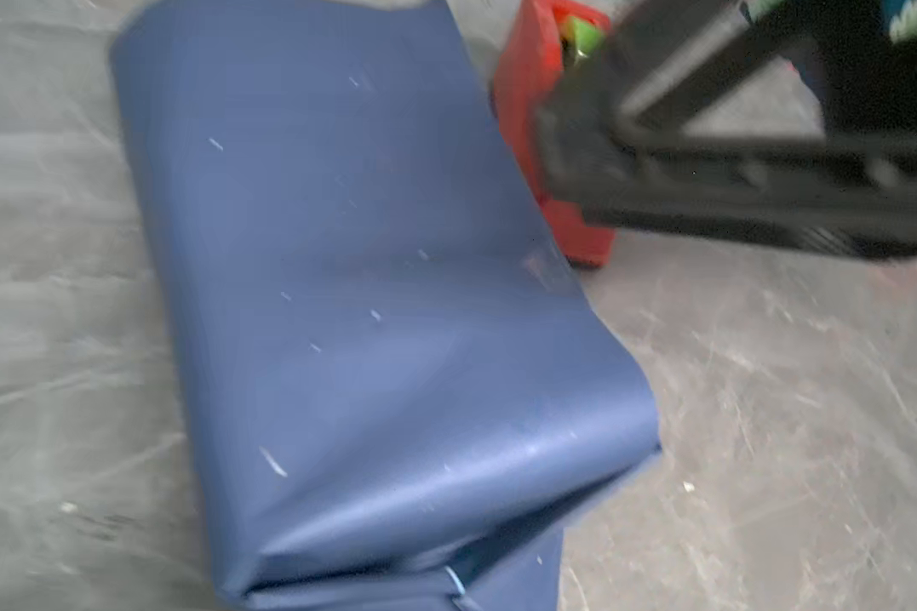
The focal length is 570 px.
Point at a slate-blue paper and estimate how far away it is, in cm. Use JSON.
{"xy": [421, 407], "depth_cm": 15.9}
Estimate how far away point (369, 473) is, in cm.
14.5
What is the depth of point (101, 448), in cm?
20.1
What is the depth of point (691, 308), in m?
0.358
